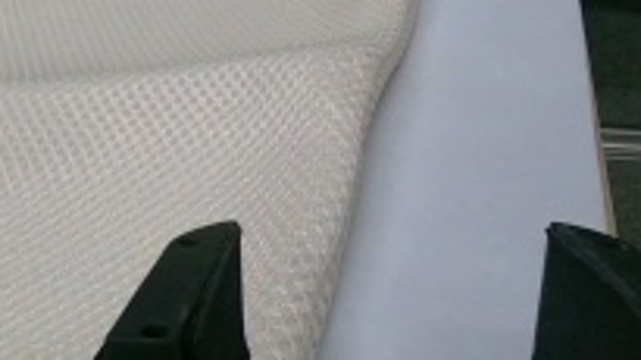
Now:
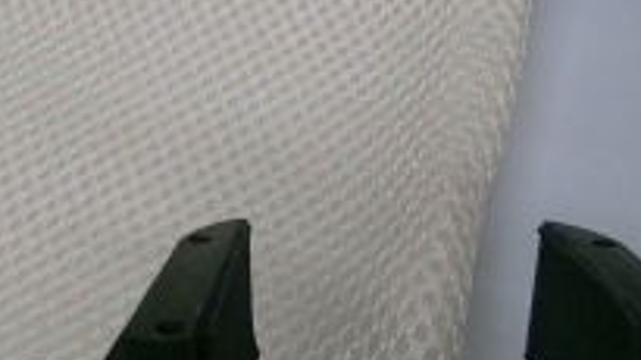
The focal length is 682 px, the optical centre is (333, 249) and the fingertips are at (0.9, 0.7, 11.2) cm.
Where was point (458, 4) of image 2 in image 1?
[302, 136]
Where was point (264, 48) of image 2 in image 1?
[152, 194]
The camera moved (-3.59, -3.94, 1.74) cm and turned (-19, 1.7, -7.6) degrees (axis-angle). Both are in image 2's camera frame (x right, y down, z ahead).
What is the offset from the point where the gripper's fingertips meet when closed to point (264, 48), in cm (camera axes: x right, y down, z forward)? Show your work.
In image 1: (152, 194)
Lens distortion: small
With the camera's turn undone = (152, 194) rotated by (19, -1.7, 7.6) degrees = (138, -79)
Shift in y = -79 − 48 = -127 px
Pixels from centre = -79 − 249 = -328 px
Depth = (focal length × move down − pixels from centre × move ahead) / shift = (682 × (-3.94) − (-328) × 1.74) / (-127) = (-2687.08 − (-570.72)) / (-127) = -2116.36 / (-127) = 16.7 cm
Right of the camera = (x − centre x) × depth / focal length = (264 − 333) × 16.7 / 682 = -1.7 cm
Down from the camera = (y − centre y) × depth / focal length = (48 − 249) × 16.7 / 682 = -4.9 cm
From the fingertips = (right, down, depth) − fingertips = (-1.7, -4.9, 16.7) − (0.9, 0.7, 11.2) = (-2.6, -5.6, 5.5) cm
Between the fingers? no
